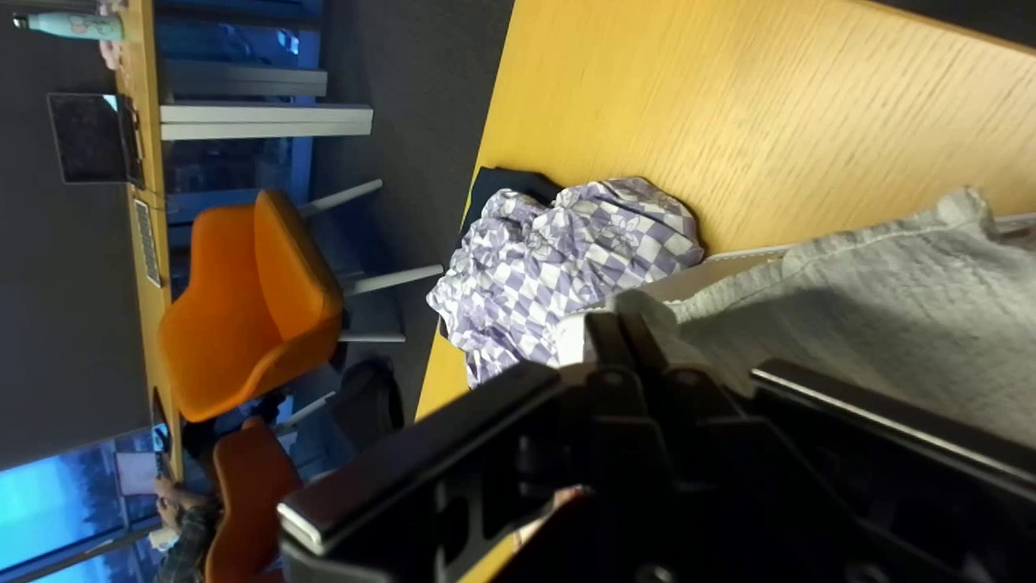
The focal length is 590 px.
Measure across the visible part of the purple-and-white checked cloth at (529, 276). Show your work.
Actual size ≈ 20.8 cm
Edges: (448, 334), (654, 187)
Size in the image = sqrt((654 - 448)^2 + (334 - 187)^2) = 253 px
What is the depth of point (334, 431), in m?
2.901
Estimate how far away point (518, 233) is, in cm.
47.5
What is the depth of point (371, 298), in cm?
247.0
